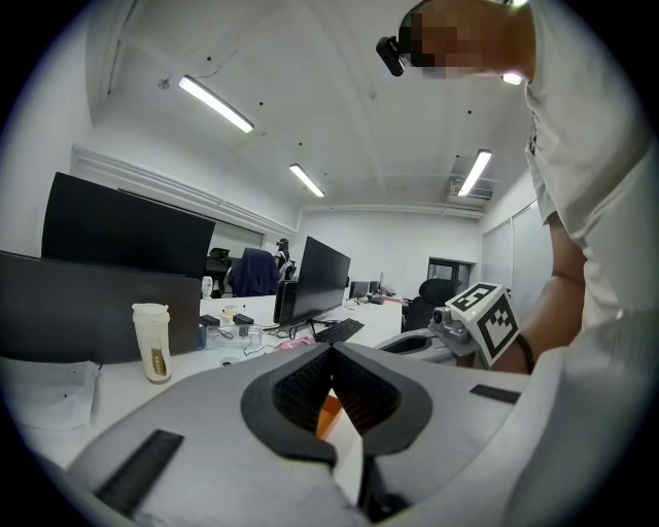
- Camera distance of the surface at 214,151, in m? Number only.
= 2.345
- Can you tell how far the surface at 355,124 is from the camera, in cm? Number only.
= 192.3
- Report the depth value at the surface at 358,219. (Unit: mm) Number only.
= 4079
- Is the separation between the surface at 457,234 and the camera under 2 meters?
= No
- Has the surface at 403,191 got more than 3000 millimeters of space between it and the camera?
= Yes
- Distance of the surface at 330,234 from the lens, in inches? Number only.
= 170.5
